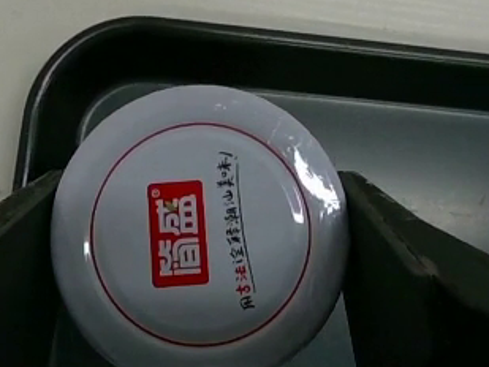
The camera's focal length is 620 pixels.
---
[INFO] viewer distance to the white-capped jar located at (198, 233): 11cm
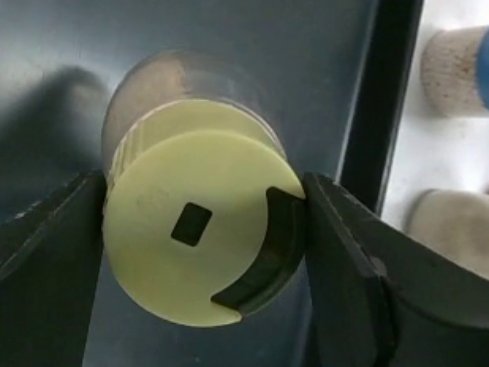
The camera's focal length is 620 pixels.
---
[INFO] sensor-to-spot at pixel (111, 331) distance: 29cm
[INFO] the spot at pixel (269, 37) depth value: 33cm
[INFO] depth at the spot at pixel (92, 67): 28cm
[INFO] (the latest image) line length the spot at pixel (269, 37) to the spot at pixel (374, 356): 27cm
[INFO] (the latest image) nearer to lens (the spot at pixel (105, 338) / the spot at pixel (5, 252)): the spot at pixel (5, 252)
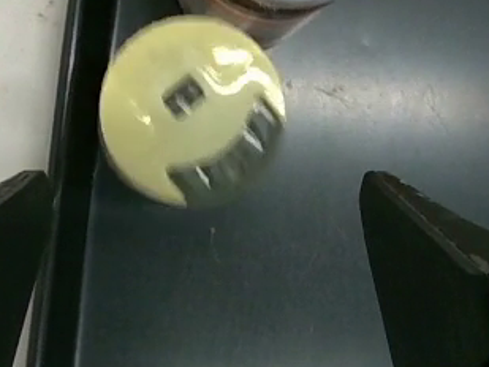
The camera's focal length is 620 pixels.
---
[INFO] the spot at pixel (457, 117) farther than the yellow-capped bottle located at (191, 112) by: 12cm
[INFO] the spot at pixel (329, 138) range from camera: 27cm
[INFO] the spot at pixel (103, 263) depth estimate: 26cm
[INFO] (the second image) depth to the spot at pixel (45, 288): 10cm
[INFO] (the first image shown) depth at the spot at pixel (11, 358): 9cm
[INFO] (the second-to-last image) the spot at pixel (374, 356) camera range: 8cm
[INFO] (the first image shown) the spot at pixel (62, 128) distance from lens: 21cm
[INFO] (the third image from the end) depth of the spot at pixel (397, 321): 7cm
